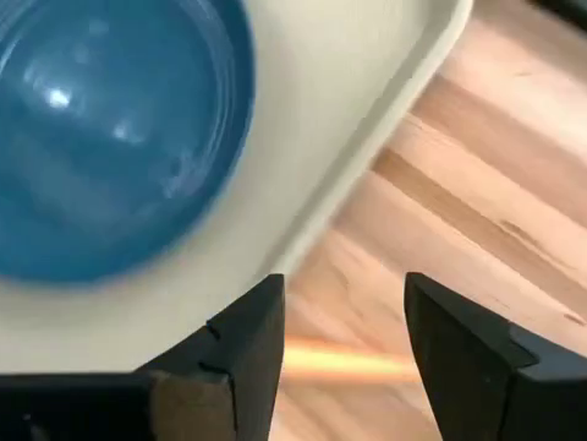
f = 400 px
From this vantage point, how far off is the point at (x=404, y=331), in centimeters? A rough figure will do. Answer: 24 cm
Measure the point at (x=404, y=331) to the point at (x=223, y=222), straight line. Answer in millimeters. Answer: 136 mm
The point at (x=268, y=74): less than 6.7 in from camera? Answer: No
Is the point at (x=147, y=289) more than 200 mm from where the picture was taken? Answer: Yes
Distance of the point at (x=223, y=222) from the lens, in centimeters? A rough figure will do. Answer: 27 cm
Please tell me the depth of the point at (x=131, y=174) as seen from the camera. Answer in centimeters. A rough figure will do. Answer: 28 cm
